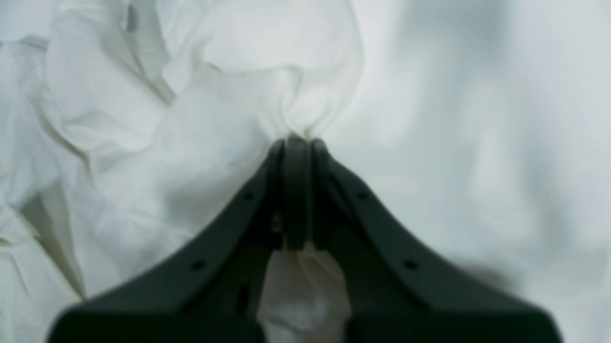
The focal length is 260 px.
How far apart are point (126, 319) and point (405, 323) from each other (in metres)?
0.042

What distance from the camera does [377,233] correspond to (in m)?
0.067

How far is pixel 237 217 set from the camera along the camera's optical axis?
0.074m

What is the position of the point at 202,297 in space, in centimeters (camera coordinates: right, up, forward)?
(-2.0, -2.5, 5.1)

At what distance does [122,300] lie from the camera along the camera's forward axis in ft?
0.159

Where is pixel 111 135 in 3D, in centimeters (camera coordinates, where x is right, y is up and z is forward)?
(-9.8, 1.9, 13.2)

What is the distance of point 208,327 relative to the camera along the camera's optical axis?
0.039 metres

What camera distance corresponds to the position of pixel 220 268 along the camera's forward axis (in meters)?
0.057

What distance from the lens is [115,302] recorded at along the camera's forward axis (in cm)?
4.8

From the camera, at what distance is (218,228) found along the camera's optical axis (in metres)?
0.070

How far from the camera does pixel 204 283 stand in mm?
53

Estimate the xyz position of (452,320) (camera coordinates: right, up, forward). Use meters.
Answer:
(0.022, -0.023, 0.040)

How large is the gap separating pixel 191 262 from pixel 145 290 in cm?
1.0

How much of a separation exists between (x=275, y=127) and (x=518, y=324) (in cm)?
10.5

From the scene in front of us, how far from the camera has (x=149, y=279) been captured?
0.054 m
